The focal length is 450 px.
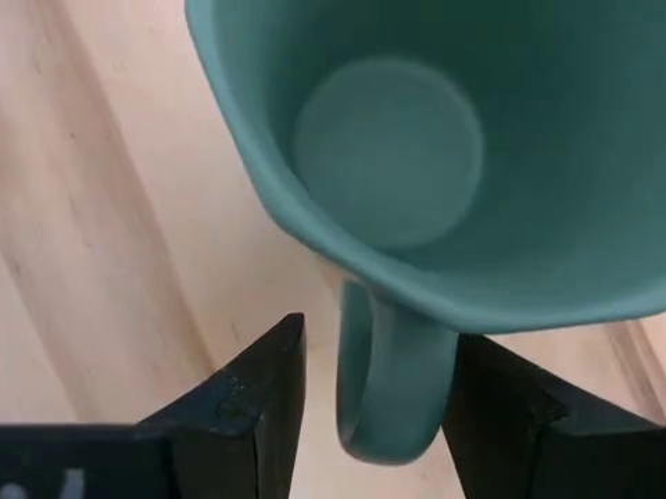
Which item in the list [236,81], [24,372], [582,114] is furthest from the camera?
[24,372]

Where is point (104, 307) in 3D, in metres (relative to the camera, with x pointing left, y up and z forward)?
(0.074, -0.019, 0.145)

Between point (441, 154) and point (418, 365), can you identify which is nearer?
point (418, 365)

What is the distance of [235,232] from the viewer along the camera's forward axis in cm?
15.0

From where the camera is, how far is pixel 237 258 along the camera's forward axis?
5.89 inches

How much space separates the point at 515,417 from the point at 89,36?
0.166m

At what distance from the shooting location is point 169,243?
14.8cm

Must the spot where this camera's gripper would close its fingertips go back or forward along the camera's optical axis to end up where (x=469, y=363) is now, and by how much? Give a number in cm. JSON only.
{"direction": "back", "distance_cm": 2.8}

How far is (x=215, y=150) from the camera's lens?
15.1cm

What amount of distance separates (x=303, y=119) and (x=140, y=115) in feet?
0.179

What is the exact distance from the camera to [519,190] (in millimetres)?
123

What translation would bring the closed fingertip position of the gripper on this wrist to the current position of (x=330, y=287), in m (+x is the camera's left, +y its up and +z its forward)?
(0.010, 0.006, 0.043)

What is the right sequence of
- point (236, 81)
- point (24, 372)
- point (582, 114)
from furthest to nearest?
point (24, 372), point (582, 114), point (236, 81)

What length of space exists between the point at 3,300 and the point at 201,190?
0.236 ft

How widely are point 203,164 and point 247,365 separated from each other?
9.3 centimetres

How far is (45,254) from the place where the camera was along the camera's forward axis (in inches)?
5.65

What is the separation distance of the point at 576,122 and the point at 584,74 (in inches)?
0.43

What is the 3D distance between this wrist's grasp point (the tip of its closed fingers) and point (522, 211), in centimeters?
4.8

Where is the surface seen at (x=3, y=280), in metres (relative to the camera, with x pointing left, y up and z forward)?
(0.106, -0.010, 0.142)

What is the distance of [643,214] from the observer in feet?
0.247

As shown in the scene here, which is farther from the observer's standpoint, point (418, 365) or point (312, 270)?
point (312, 270)

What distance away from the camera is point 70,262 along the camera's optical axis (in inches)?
5.68

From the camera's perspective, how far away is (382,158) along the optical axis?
148 millimetres

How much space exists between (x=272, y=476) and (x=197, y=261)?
91 millimetres

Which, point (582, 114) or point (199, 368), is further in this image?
point (199, 368)

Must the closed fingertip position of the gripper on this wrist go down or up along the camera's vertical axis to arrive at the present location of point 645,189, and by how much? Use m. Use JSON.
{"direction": "up", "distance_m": 0.029}

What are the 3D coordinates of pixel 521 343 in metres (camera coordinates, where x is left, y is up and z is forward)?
(-0.066, -0.033, 0.158)
